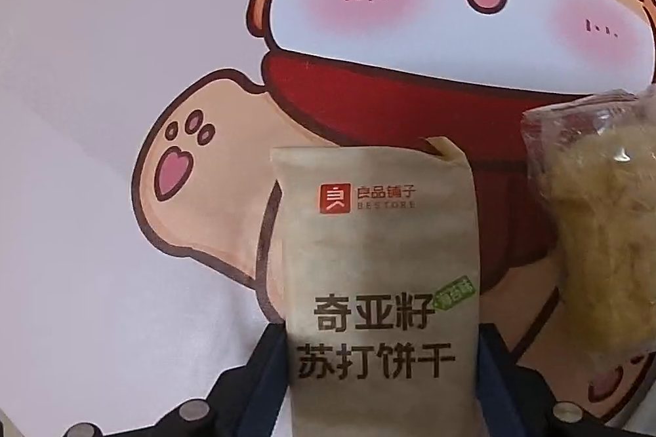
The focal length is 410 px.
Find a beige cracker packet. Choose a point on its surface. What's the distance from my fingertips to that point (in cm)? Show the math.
Where the fingertips would meet: at (374, 337), depth ≈ 13.1 cm
Beige cracker packet: at (379, 224), depth ≈ 11.2 cm
Forward = object depth − fingertip depth = 11.2 − 13.1 = -1.9 cm
Right of the fingertips ≈ 0.1 cm
Down from the fingertips ≈ -3.7 cm
Straight-line distance = √(forward² + right² + down²) = √((-1.9)² + 0.1² + (-3.7)²) = 4.2 cm
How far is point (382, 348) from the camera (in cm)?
11.0
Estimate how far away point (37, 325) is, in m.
0.13
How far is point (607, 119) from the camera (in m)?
0.10
